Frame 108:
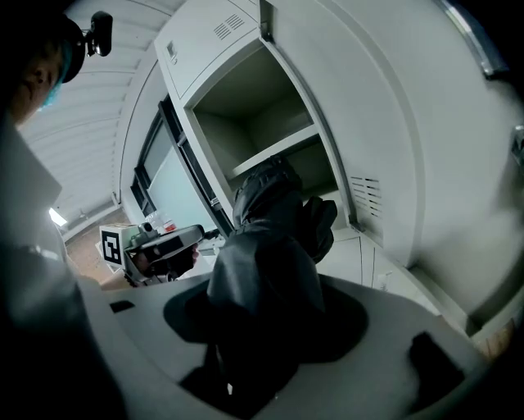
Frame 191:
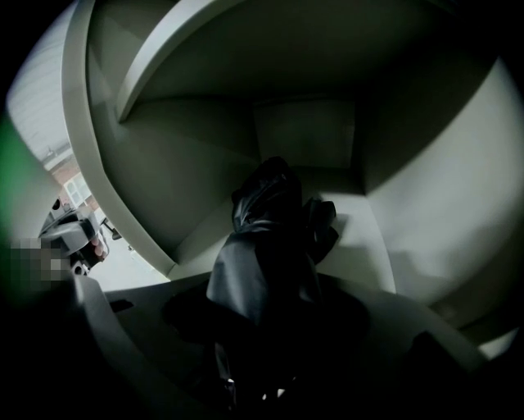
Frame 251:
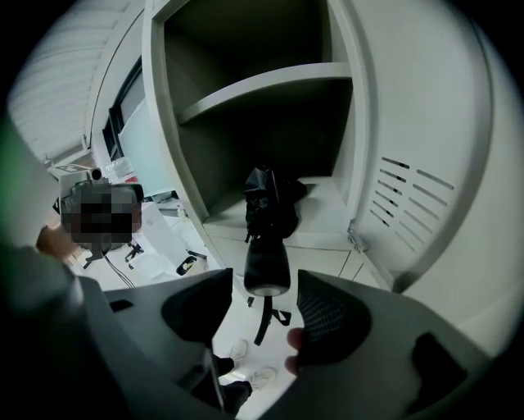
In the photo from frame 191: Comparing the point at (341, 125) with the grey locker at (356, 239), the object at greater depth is the point at (341, 125).
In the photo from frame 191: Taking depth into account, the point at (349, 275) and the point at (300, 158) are 353 millimetres apart.
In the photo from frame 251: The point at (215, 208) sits 269 millimetres from the camera.
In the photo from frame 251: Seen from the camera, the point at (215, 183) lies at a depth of 296 millimetres.
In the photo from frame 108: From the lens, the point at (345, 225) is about 232 millimetres away.
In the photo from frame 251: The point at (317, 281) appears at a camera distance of 66 millimetres.
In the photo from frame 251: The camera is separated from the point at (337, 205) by 206 millimetres.
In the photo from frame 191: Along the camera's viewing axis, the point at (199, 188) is 202 millimetres out.
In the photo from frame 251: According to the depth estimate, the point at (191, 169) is 223 millimetres from the camera.
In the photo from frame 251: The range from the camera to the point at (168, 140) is 149 millimetres.
